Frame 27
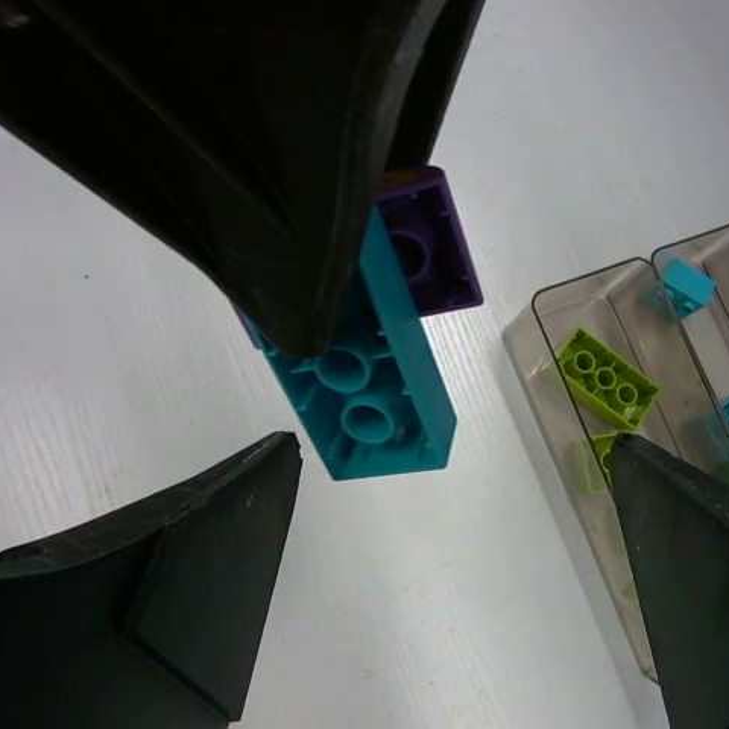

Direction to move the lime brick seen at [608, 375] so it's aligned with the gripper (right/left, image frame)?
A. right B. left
B. left
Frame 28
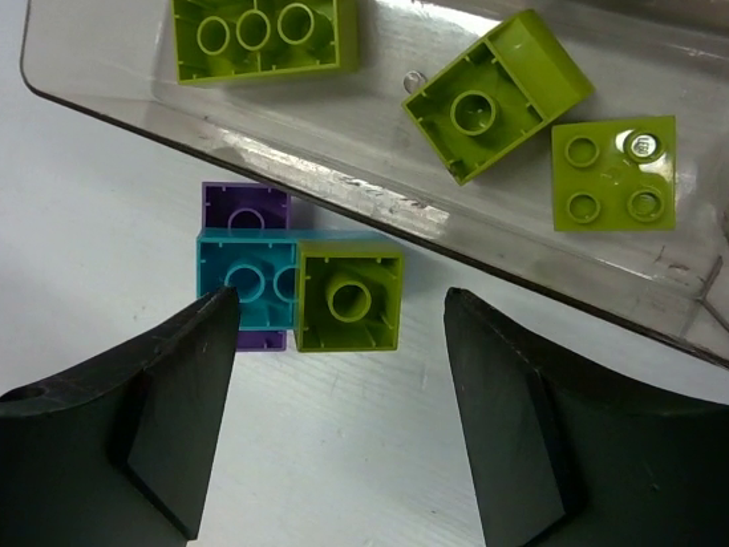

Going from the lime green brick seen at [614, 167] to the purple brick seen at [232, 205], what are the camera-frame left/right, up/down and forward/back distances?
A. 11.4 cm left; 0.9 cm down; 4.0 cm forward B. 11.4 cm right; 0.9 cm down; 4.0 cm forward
A. 11.4 cm left; 0.9 cm down; 4.0 cm forward
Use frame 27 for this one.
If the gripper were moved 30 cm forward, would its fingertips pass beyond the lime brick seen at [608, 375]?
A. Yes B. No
A. Yes
